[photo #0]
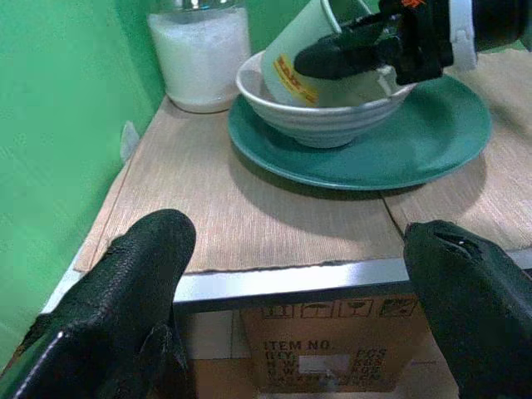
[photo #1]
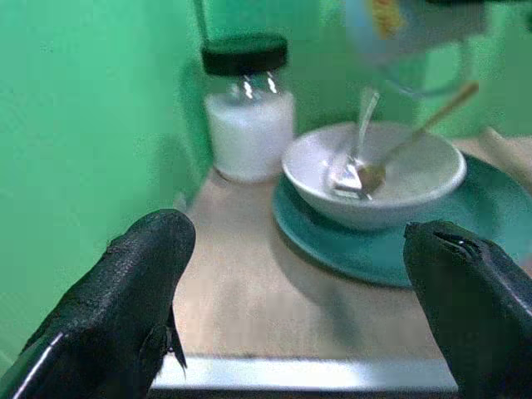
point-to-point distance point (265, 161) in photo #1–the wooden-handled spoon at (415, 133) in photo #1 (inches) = 6.5
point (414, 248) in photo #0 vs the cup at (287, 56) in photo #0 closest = point (414, 248) in photo #0
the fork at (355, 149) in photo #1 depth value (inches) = 14.4
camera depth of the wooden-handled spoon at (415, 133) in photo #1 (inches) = 13.6
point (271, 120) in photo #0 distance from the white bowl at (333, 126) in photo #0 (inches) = 1.9
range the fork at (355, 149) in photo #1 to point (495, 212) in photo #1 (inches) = 5.7
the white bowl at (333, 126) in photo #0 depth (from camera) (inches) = 9.9
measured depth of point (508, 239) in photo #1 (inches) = 10.8
